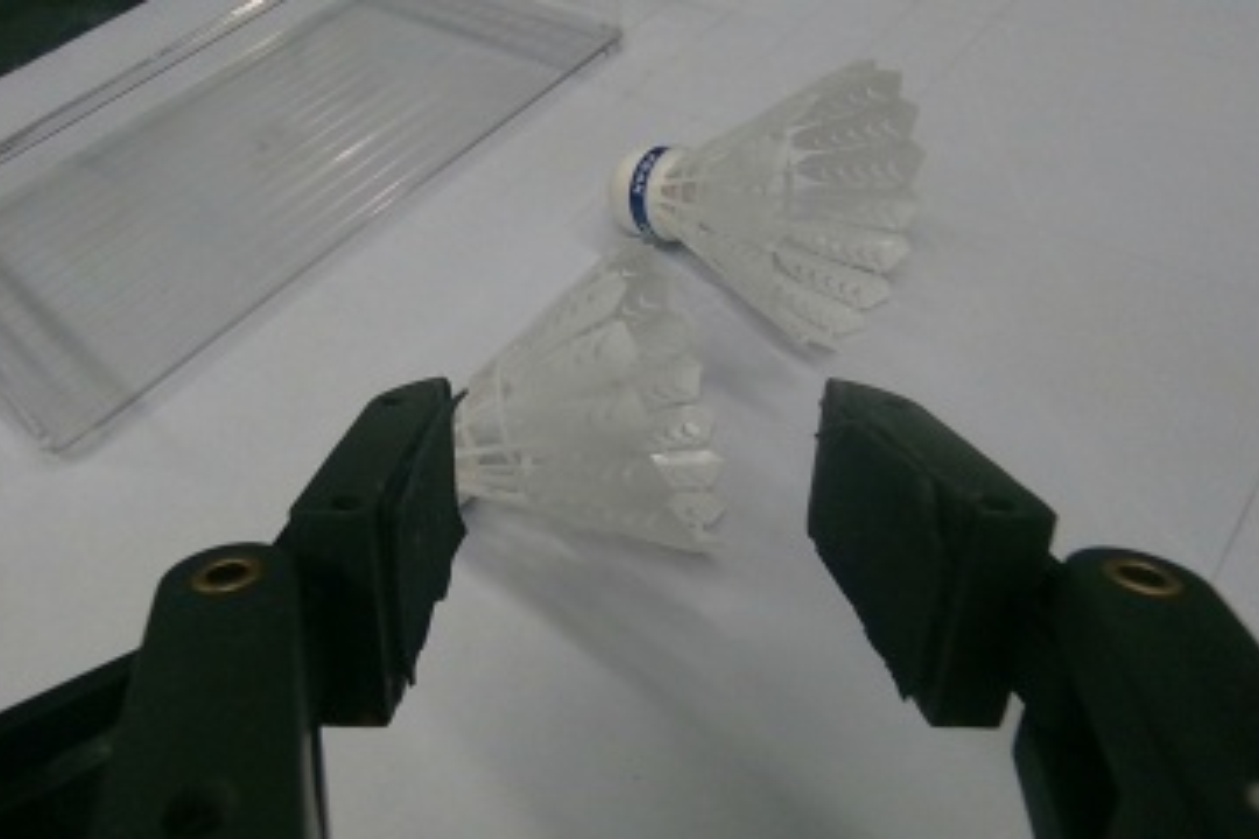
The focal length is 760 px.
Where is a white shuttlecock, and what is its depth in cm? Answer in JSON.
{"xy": [830, 138], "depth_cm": 18.3}
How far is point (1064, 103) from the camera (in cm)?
23.7
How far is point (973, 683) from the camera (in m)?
0.08
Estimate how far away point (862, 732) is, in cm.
13.7
